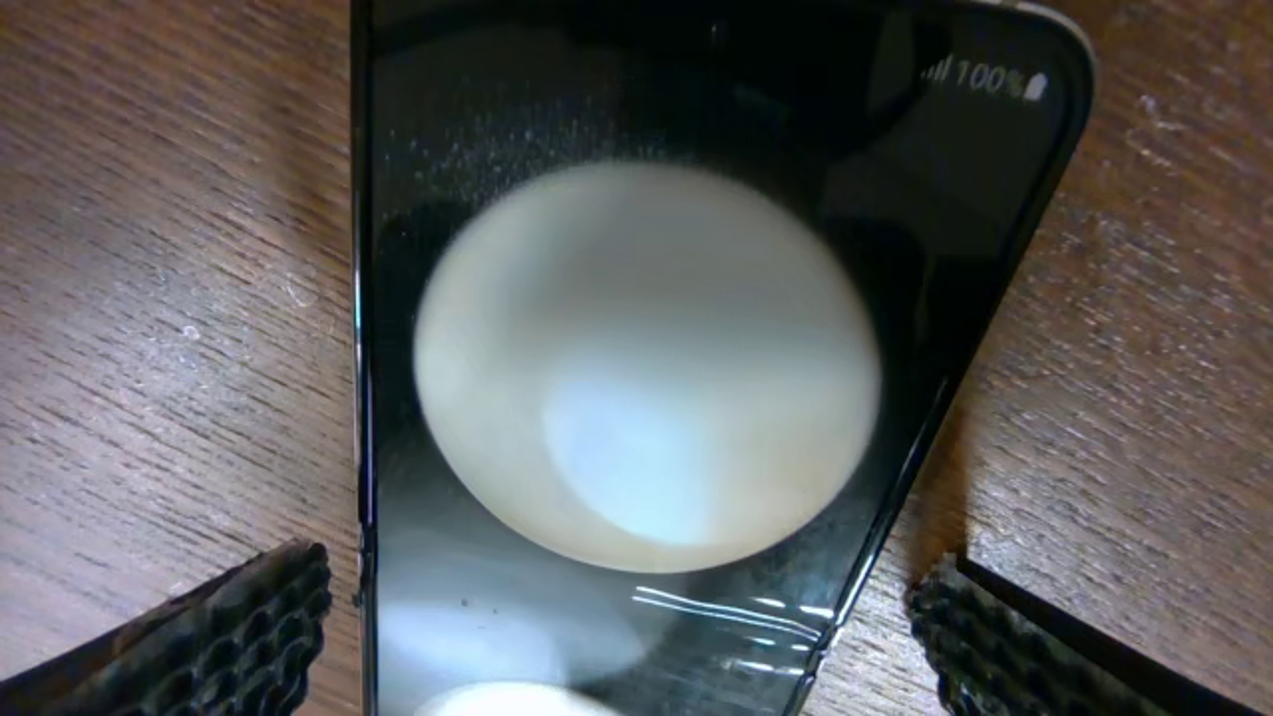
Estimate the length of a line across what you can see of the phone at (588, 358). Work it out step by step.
True span: about 8.2 cm
Opposite edges: (359, 358), (969, 358)
Apparent span = 969 - 359 = 610 px
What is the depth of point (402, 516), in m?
0.10
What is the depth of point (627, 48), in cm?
6.9
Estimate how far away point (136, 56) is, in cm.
7.8
